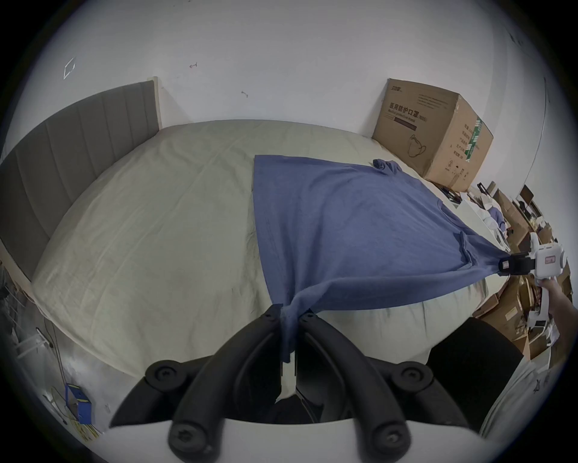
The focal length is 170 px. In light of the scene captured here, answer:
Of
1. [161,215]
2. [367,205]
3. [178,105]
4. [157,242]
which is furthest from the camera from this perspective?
[178,105]

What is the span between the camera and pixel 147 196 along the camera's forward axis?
30.6 cm

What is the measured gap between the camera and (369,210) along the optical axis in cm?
32.4

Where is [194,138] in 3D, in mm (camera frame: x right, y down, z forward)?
(-401, -395, 583)

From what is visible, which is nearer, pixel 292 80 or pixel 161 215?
pixel 161 215

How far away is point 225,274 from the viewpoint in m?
0.219

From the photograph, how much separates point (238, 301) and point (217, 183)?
10.74 inches

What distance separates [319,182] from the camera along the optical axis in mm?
370

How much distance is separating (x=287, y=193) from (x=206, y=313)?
255 millimetres

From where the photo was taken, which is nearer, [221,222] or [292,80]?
[221,222]

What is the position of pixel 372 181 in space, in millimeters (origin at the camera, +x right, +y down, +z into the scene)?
(229, -141, 421)

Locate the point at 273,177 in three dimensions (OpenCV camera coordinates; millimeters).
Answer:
(-38, -128, 382)

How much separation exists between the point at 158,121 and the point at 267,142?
2.909ft

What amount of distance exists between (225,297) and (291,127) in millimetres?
881

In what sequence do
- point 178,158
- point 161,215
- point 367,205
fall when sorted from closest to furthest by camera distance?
point 161,215, point 367,205, point 178,158

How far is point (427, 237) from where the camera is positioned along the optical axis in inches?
11.63

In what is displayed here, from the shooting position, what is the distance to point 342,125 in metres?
0.998

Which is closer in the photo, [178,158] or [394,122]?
[178,158]

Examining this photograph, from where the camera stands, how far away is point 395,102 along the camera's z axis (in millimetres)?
746

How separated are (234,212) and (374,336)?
0.298m

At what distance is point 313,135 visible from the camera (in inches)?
29.23

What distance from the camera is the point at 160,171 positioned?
0.382 metres

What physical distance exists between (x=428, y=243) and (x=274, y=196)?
33.9 cm
